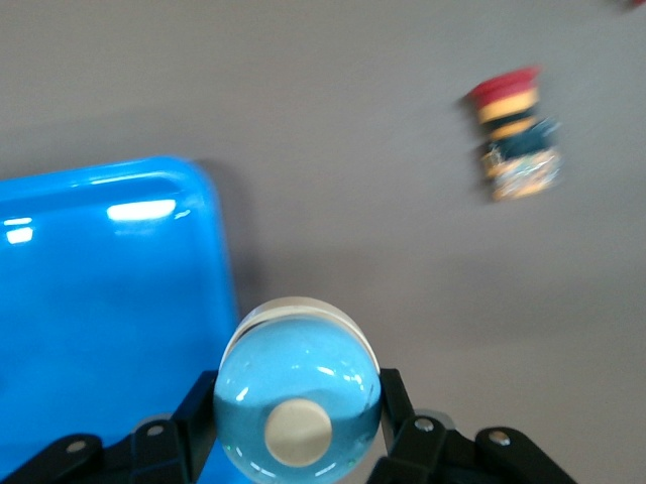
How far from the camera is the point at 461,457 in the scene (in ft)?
0.342

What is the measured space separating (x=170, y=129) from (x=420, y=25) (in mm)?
195

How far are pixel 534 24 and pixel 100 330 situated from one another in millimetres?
393

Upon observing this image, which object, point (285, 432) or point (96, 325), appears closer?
point (285, 432)

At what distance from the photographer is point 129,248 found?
30.0 cm

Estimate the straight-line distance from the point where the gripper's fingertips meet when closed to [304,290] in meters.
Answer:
0.136

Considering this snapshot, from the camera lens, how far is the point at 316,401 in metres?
0.118

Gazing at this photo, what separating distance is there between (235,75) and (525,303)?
10.62 inches

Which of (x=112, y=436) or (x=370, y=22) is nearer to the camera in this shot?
(x=370, y=22)

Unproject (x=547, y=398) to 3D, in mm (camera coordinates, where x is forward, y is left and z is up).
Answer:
(292, -167, -117)

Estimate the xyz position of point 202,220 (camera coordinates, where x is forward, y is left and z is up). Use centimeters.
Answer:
(26.6, 8.4, 1.6)

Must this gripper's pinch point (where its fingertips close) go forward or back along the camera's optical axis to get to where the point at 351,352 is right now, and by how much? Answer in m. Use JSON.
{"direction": "back", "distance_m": 0.036}

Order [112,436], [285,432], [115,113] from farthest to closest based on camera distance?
1. [112,436]
2. [115,113]
3. [285,432]

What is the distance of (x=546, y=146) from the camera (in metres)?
0.248

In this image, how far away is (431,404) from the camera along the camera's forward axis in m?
0.299

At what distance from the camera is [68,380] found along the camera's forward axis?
317mm

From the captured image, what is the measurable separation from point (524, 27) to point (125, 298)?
352 millimetres

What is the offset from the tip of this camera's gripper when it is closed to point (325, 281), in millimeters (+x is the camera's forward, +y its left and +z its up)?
(131, -11, 31)

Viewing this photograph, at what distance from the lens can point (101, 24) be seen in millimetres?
287

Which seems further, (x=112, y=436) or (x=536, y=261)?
(x=112, y=436)

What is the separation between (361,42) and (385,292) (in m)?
0.181

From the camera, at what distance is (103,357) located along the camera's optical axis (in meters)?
0.312

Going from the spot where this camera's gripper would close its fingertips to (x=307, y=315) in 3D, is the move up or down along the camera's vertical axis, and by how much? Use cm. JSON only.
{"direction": "up", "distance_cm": 3.4}

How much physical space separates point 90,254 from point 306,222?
0.172m

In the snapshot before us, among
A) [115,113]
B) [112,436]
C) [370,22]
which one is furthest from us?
[112,436]

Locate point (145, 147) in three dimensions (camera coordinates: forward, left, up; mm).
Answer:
(294, 136, 73)

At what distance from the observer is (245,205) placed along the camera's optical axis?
0.293 meters
